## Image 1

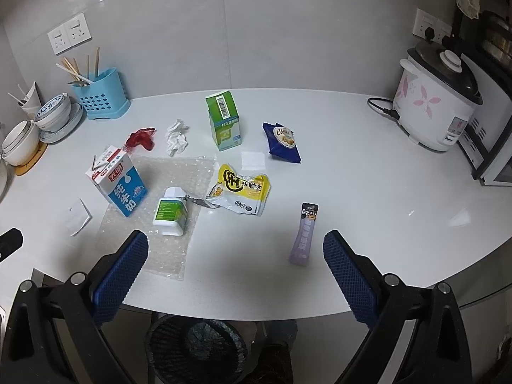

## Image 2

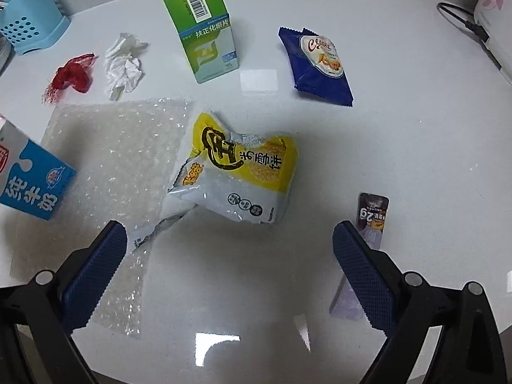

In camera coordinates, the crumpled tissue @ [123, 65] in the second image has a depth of 274 mm.
